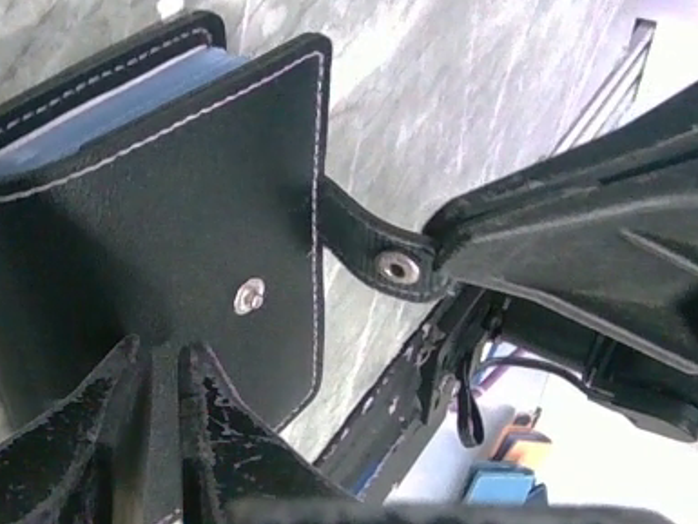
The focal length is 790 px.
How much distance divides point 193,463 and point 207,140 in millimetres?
69

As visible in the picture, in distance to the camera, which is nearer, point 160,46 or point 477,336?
point 160,46

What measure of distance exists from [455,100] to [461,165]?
0.147ft

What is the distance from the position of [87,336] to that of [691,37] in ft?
2.099

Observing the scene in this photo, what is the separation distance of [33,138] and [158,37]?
0.033m

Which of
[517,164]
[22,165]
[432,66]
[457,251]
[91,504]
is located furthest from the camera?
[517,164]

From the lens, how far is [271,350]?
0.186m

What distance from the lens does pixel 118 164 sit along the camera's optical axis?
12.3 centimetres

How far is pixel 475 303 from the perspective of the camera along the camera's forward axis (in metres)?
0.443

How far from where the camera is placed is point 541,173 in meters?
0.167

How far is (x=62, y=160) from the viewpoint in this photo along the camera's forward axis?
0.384 ft

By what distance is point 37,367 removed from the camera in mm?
133

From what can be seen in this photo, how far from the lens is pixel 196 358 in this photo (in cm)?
12.7

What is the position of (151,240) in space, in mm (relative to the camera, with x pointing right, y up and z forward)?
(-36, 4, 137)

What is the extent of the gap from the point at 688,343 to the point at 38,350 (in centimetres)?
14.8

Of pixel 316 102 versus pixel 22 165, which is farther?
pixel 316 102

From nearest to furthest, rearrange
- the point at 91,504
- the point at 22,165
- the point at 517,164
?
the point at 91,504 < the point at 22,165 < the point at 517,164

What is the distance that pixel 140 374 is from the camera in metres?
0.126

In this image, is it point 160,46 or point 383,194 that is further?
point 383,194

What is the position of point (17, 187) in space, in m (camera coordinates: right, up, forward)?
(-0.050, 0.011, 0.111)

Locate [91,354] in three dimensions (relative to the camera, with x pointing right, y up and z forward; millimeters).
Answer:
(-47, -17, 138)

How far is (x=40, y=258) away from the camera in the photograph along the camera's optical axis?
11.9 centimetres

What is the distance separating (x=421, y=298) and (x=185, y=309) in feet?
0.171
